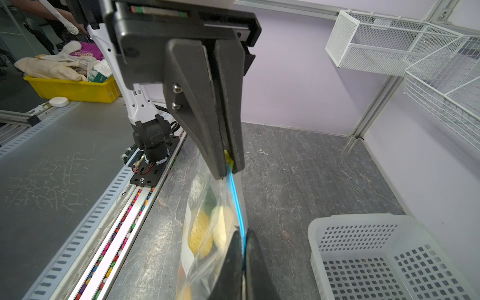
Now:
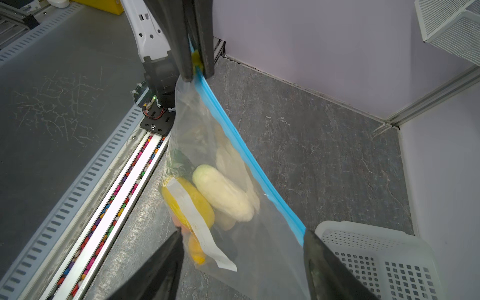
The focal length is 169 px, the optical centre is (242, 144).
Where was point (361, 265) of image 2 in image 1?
[373, 268]
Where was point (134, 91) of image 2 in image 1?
[124, 155]
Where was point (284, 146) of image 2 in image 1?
[266, 172]
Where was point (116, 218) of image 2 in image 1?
[104, 280]
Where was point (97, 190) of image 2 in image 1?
[84, 253]
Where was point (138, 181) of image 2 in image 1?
[128, 235]
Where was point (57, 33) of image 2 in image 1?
[56, 124]
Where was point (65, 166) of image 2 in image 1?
[51, 235]
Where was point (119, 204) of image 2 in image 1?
[107, 263]
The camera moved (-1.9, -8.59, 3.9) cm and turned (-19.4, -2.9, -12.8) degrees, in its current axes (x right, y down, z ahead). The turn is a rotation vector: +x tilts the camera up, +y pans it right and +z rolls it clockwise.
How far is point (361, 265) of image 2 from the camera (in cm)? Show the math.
Same point in image 1: (373, 268)
Lens distortion: small, but non-square pixels can throw off triangulation
Depth by eye ≈ 39.7 cm
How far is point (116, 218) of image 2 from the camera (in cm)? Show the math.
Same point in image 1: (104, 280)
Lens distortion: small, but non-square pixels can throw off triangulation
Depth by eye ≈ 35.6 cm
